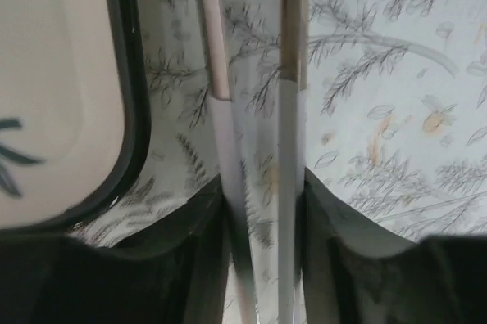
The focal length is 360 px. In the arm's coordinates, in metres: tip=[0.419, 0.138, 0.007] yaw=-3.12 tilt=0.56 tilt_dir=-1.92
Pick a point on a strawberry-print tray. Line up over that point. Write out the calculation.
Strawberry-print tray: pixel (29, 123)
Going straight down, the gripper lands at: (261, 170)
Offset right in the picture ≈ -0.083 m
Offset up in the picture ≈ 0.030 m
Picture right, in the arm's axes = (cos(yaw), sin(yaw)) = (cos(-3.12), sin(-3.12)) = (-1.000, -0.022)
Picture up, in the arm's axes = (-sin(yaw), cos(yaw)) = (0.022, -1.000)
Move = offset right × picture right + offset up × picture up = -0.083 × (-1.000, -0.022) + 0.030 × (0.022, -1.000) = (0.084, -0.028) m
Target = tip + move = (0.419, 0.138) + (0.084, -0.028) = (0.503, 0.110) m
Length of the move = √(0.084² + (-0.028)²) = 0.089 m
Lined up already (within 0.02 m)? 0.089 ≥ 0.02, so no
